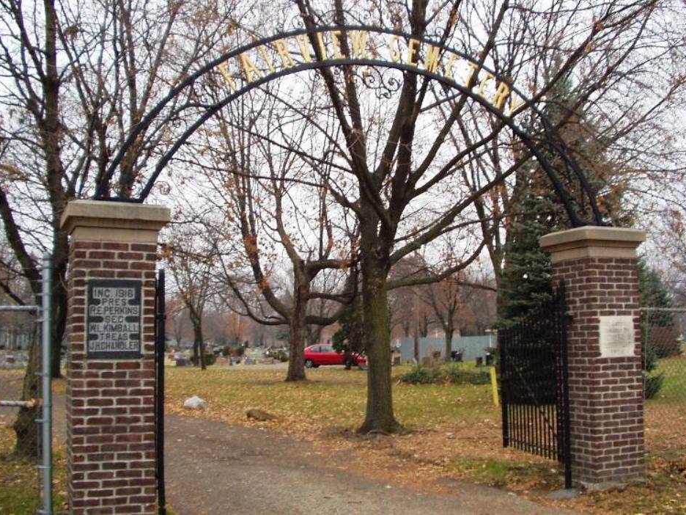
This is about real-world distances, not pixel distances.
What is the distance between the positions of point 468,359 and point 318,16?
43.6 m

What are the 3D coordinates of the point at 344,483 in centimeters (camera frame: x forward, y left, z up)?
(911, -1, -278)

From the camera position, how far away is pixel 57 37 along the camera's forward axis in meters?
12.1

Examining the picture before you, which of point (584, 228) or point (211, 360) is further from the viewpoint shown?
point (211, 360)

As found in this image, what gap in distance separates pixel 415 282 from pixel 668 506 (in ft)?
30.1

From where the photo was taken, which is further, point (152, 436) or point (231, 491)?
point (231, 491)

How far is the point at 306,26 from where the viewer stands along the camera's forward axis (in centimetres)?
1166

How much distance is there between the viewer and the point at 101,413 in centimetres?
622

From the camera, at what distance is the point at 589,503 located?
7.76 metres

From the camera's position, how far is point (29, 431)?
10.1 metres

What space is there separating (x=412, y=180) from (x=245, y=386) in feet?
47.1

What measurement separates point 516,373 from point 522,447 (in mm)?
956

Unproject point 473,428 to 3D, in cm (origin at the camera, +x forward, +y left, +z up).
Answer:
(1358, -240, -315)

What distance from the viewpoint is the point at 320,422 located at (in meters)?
15.2

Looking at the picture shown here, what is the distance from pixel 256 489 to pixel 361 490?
124cm

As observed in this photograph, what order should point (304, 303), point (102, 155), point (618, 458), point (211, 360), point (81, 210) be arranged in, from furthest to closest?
1. point (211, 360)
2. point (304, 303)
3. point (102, 155)
4. point (618, 458)
5. point (81, 210)

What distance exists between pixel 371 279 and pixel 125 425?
7088 millimetres

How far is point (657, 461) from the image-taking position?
9.54 m

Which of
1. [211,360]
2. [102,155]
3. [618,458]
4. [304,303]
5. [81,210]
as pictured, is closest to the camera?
[81,210]

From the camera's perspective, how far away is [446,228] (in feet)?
45.2

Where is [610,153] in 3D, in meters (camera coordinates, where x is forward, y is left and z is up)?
(15.30, -5.57, 2.16)

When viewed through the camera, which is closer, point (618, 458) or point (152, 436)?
point (152, 436)

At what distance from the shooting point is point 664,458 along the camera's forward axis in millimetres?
9708
